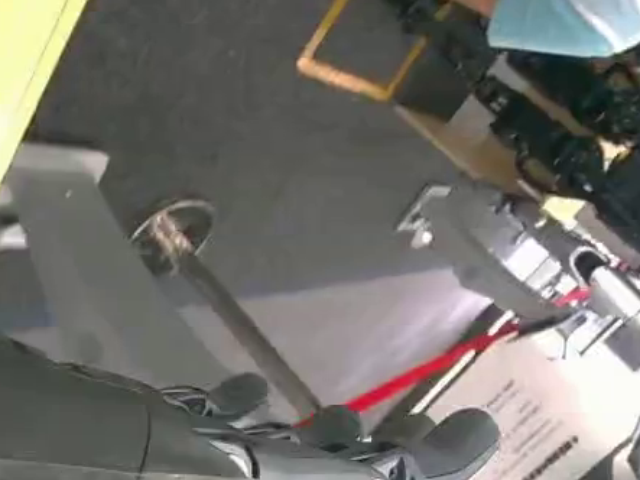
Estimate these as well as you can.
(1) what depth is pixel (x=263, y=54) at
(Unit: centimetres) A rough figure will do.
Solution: 190
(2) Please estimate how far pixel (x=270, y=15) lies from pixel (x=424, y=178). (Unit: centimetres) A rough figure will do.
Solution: 168
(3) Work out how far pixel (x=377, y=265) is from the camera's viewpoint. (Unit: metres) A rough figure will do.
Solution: 3.74
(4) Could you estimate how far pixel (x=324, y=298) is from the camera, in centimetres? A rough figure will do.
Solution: 355
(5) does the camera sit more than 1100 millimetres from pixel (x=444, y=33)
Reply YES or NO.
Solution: YES
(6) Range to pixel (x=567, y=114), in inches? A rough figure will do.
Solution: 74
